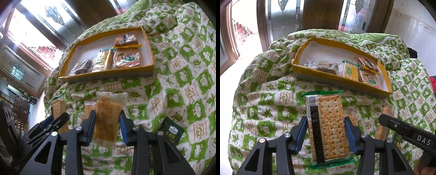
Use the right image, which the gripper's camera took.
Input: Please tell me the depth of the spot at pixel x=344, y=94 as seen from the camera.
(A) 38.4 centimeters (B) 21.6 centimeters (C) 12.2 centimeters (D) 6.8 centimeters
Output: B
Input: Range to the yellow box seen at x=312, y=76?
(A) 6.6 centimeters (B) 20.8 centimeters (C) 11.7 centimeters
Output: B
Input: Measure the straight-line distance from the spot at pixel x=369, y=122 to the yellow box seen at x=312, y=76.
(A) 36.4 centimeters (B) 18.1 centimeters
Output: B
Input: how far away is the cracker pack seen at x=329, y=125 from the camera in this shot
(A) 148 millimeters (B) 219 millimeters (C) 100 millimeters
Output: C
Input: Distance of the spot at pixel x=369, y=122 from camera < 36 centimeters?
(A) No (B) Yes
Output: B
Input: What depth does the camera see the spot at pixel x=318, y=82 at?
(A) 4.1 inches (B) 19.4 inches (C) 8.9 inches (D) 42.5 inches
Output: C
